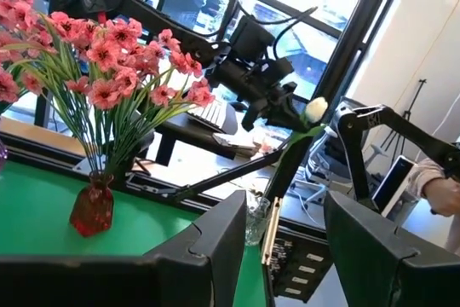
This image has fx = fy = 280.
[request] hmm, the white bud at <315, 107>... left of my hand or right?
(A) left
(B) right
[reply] B
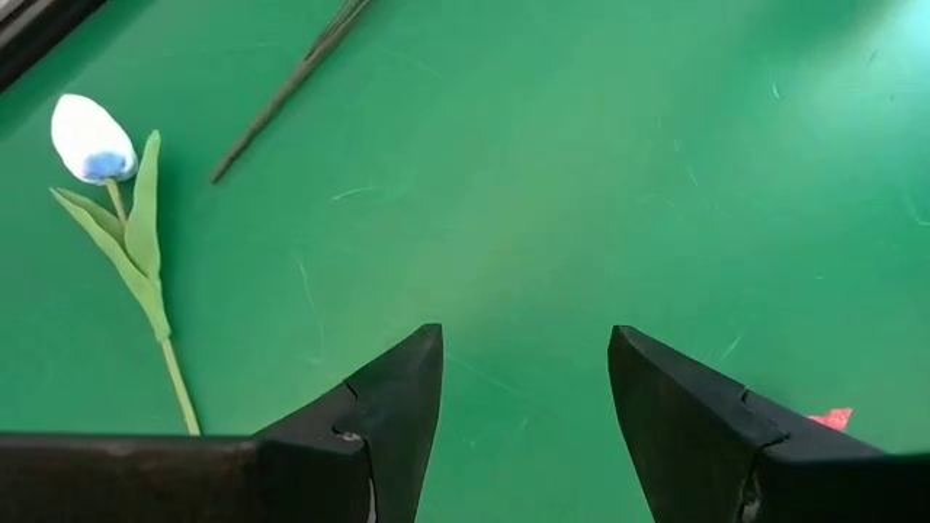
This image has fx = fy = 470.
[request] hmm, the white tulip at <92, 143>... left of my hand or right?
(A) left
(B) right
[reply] A
